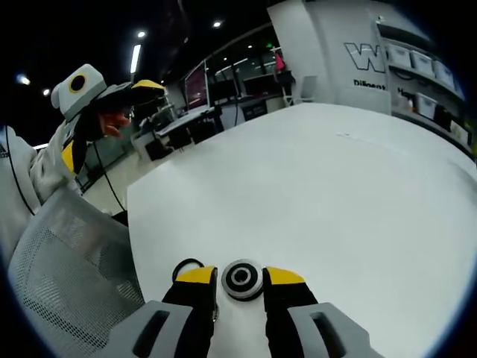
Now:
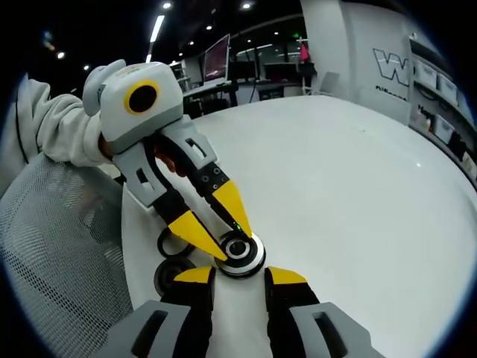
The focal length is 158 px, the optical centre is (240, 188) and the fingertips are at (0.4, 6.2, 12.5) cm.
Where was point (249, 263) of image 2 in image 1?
[251, 287]
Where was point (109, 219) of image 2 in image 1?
[117, 258]
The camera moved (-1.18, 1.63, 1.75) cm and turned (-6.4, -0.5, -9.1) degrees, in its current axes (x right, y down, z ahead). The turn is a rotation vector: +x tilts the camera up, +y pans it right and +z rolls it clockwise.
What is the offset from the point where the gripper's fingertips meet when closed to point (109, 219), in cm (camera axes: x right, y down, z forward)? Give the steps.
Same point in image 1: (117, 258)
Lens distortion: too large to triangulate
Estimated depth ≈ 18.4 cm
Right of the camera ≈ -20.8 cm
Down from the camera ≈ 4.9 cm
Offset = (right, down, depth) − fingertips = (-20.8, 4.9, 18.4) − (0.4, 6.2, 12.5) = (-21.2, -1.3, 5.9) cm
Between the fingers? no
